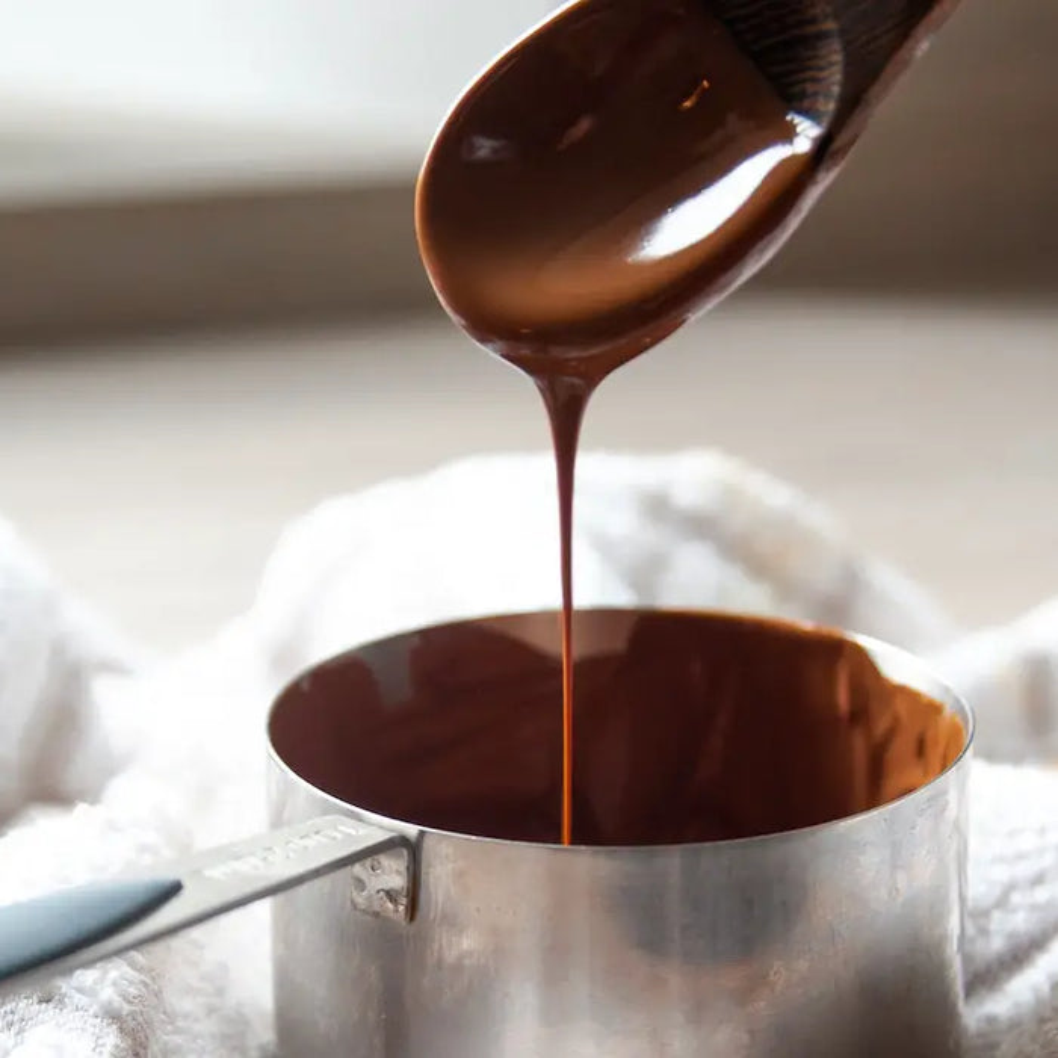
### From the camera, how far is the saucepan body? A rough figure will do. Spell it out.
Thirty-five centimetres.

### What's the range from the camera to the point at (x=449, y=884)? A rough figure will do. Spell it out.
Thirty-five centimetres.

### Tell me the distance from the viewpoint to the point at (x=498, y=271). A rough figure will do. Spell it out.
Forty-two centimetres.

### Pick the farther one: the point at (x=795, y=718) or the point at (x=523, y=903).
The point at (x=795, y=718).

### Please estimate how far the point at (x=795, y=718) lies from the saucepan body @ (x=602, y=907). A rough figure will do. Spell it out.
Ten centimetres.

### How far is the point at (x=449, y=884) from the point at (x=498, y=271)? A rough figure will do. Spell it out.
Eleven centimetres.

